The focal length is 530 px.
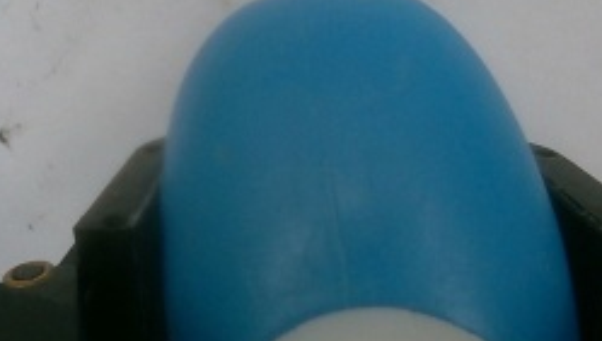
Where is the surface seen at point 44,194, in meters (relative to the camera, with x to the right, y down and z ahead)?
(-0.117, 0.011, 0.236)

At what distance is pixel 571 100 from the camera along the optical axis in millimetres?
211

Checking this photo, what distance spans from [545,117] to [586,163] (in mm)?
26

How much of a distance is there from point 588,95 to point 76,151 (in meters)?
0.217

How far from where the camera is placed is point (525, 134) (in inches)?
8.51

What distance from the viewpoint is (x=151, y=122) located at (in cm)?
22.4

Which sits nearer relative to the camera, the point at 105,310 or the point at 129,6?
the point at 105,310

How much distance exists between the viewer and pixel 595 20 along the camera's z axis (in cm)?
20.3

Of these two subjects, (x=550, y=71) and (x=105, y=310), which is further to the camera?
(x=550, y=71)

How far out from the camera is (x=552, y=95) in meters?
0.212

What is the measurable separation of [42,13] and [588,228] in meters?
0.218

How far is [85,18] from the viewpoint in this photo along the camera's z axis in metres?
0.216

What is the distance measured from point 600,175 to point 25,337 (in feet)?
0.728

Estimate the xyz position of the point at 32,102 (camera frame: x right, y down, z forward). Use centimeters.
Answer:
(-11.8, -3.0, 22.6)

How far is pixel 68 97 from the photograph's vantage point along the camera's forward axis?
22.4 centimetres

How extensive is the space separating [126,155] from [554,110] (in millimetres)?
181

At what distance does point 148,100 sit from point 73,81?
0.034 metres

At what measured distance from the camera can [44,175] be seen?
0.234 m

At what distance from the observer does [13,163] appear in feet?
0.766

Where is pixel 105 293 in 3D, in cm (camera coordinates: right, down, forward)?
(-2.8, 1.7, 7.4)
